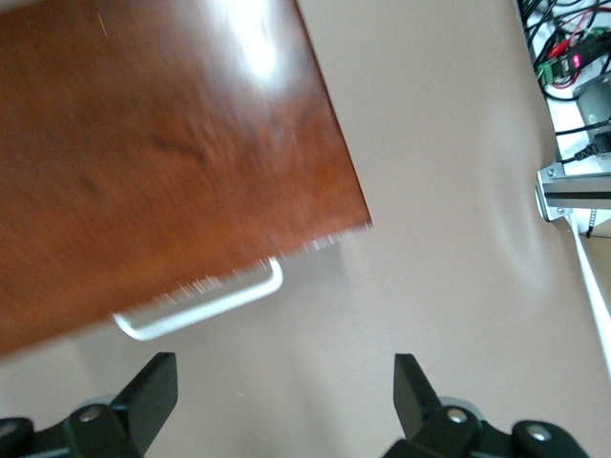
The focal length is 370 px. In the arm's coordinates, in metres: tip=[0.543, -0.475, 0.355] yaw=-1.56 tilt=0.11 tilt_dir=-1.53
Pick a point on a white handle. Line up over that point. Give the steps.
White handle: pixel (166, 324)
Going straight down, the gripper lands at: (274, 276)
Error right in the image ≈ -0.109 m
Error up in the image ≈ -0.045 m
Image right, in the arm's axes = (cos(yaw), sin(yaw)) = (cos(-1.56), sin(-1.56)) = (0.011, -1.000)
Image up, in the arm's axes = (-sin(yaw), cos(yaw)) = (1.000, 0.011)
Move = error right × image right + error up × image up = -0.109 × (0.011, -1.000) + (-0.045) × (1.000, 0.011) = (-0.046, 0.109) m
New position = tip + move = (0.543, -0.475) + (-0.046, 0.109) = (0.497, -0.366) m
Distance to move = √((-0.046)² + 0.109²) = 0.118 m
Lined up before the move (within 0.02 m)? 0.118 ≥ 0.02, so no
